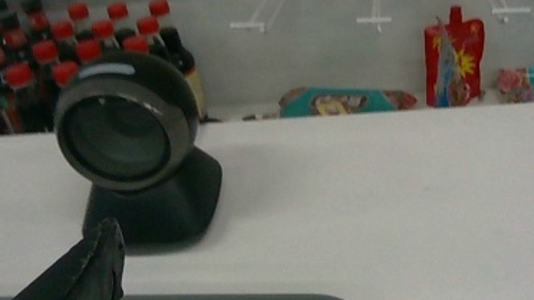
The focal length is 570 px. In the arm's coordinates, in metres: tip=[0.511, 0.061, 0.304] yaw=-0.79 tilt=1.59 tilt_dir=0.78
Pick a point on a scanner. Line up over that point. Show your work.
Scanner: at (127, 127)
Where the gripper would land: below the image
Gap right in the image ~ -0.142 m
Gap up in the image ~ 0.246 m
Image right, in the arm's axes = (cos(yaw), sin(yaw)) = (cos(-0.79), sin(-0.79)) = (0.704, -0.710)
Image up, in the arm's axes = (-sin(yaw), cos(yaw)) = (0.710, 0.704)
Move = gap right * image right + gap up * image up = -0.142 * (0.704, -0.710) + 0.246 * (0.710, 0.704) = (0.075, 0.274) m
Target = tip + move = (0.511, 0.061) + (0.075, 0.274) = (0.586, 0.335) m
Length of the move = sqrt(0.075**2 + 0.274**2) = 0.284 m
Lined up before the move (within 0.02 m)? 0.284 >= 0.02, so no
